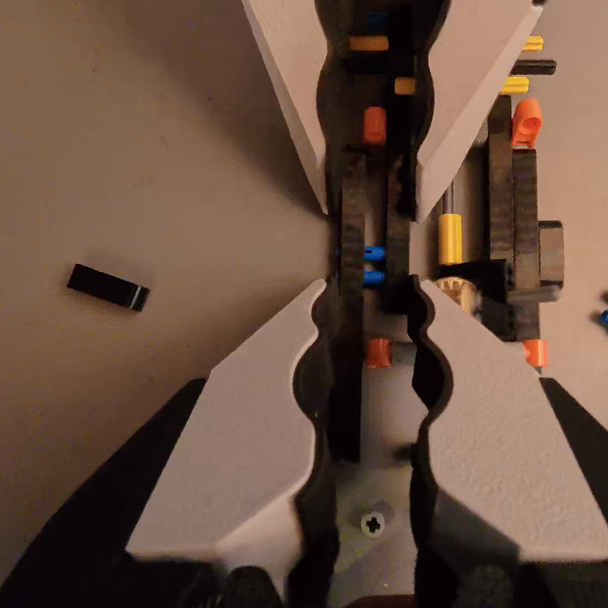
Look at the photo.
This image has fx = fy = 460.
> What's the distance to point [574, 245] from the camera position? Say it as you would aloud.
Fifteen centimetres
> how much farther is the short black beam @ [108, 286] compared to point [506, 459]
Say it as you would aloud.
Nine centimetres
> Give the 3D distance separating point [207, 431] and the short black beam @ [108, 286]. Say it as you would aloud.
Nine centimetres
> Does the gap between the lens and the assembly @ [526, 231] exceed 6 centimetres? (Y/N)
Y
